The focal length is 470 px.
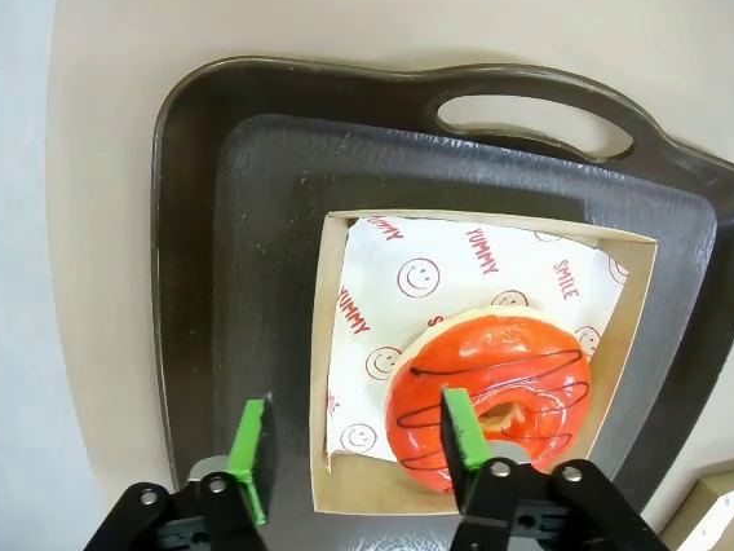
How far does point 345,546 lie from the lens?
0.273 m

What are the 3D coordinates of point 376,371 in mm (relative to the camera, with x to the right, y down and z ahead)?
(4, 44, 209)

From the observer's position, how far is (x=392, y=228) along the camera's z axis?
185 mm

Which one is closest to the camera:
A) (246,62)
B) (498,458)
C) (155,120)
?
(498,458)

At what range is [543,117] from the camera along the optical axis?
185mm

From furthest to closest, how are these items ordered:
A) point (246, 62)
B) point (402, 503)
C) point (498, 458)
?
point (402, 503), point (246, 62), point (498, 458)

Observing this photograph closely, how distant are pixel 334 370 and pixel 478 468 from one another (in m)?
0.118

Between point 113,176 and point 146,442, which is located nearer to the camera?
point 113,176

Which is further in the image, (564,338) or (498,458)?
(564,338)

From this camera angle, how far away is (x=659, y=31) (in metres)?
0.177

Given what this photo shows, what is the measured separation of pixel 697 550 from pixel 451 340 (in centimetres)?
42.5

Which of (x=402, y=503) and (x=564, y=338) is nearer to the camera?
(x=564, y=338)

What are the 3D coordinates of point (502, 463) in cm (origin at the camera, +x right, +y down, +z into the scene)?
(3.1, 4.3, 9.9)

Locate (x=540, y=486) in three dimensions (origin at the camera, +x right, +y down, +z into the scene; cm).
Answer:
(3.9, 4.8, 9.3)

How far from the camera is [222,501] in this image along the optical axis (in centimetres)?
9.1

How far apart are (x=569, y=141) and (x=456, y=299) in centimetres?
8.7

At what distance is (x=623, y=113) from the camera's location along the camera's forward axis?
159 mm

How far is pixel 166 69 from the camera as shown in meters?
0.171

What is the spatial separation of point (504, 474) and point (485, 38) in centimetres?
16.6

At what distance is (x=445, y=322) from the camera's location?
0.194 metres

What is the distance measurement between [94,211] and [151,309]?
0.178 feet

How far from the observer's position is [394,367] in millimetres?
206

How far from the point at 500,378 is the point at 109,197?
18.6cm
